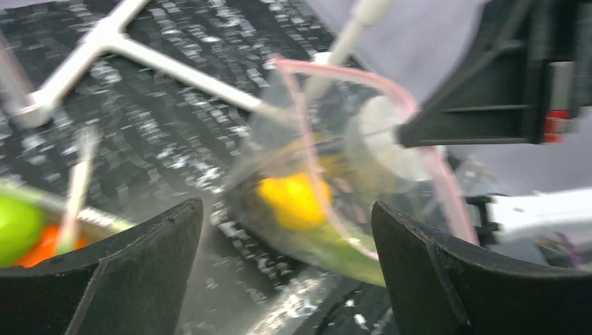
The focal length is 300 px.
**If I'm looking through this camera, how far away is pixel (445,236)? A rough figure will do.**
about 4 in

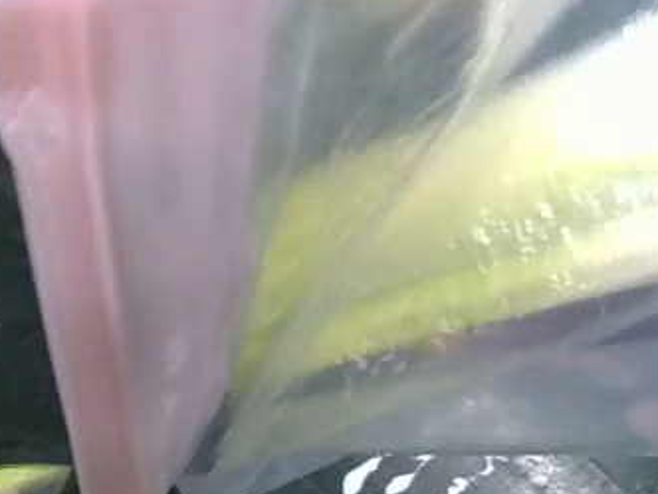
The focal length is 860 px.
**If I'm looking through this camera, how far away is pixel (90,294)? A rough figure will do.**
about 4 in

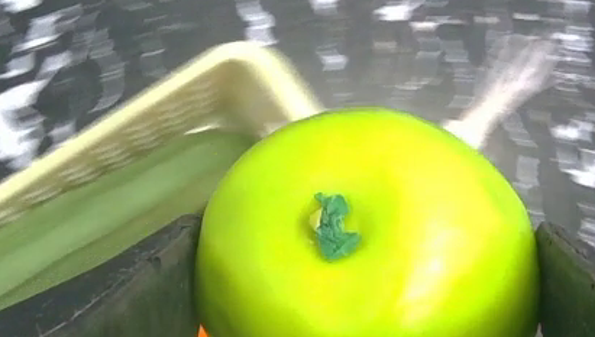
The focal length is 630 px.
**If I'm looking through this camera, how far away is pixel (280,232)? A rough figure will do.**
about 5 in

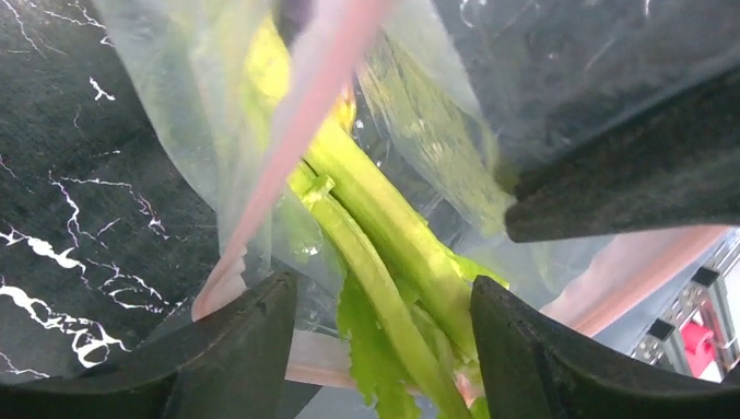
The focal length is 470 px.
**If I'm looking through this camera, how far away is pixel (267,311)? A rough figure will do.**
about 5 in

